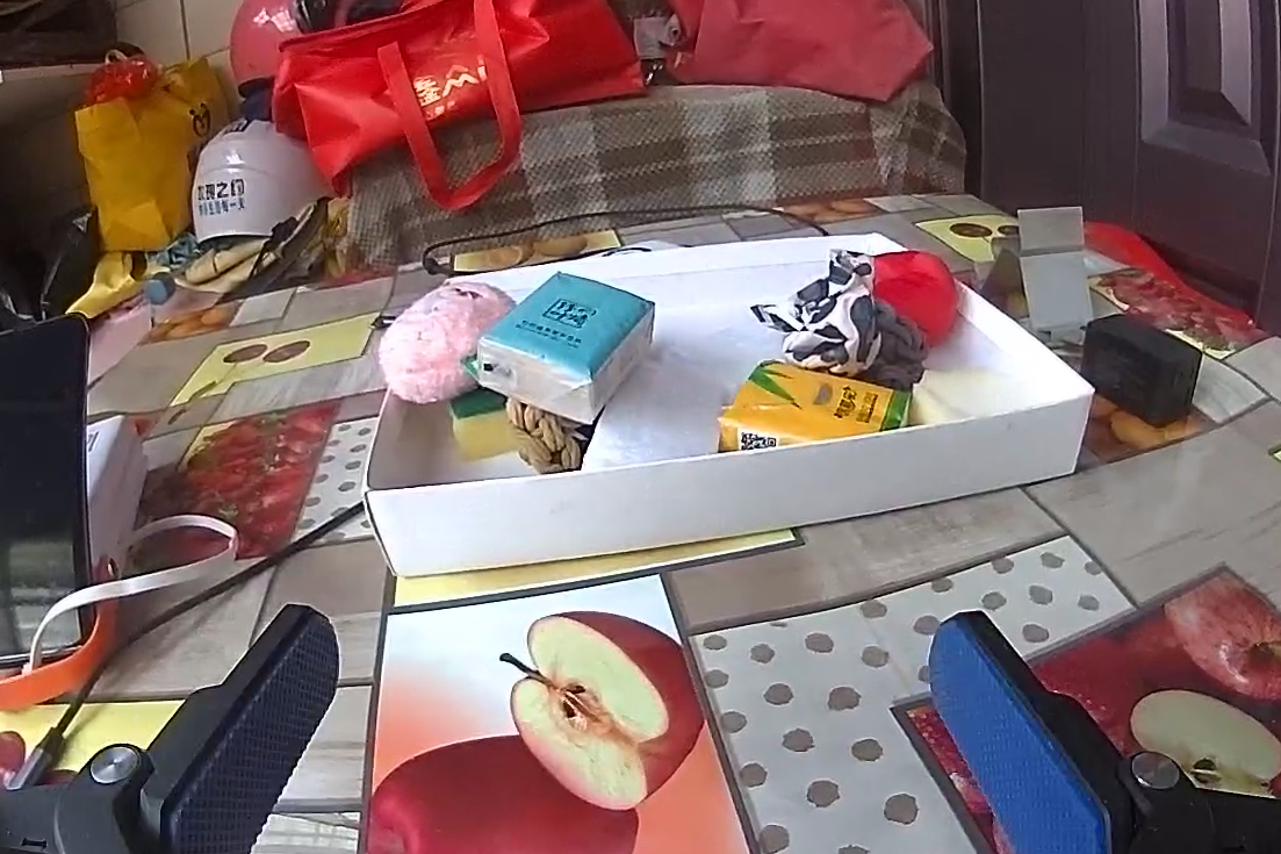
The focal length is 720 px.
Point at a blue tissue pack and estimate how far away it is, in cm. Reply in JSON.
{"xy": [568, 349], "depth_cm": 27.6}
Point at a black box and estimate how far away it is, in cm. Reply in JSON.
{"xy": [1139, 366], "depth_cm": 30.8}
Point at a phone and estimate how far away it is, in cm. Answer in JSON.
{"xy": [28, 488], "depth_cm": 22.9}
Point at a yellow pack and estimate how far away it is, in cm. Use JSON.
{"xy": [812, 413], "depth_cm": 28.9}
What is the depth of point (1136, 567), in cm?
22.4
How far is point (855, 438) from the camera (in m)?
0.251
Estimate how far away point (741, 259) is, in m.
0.456
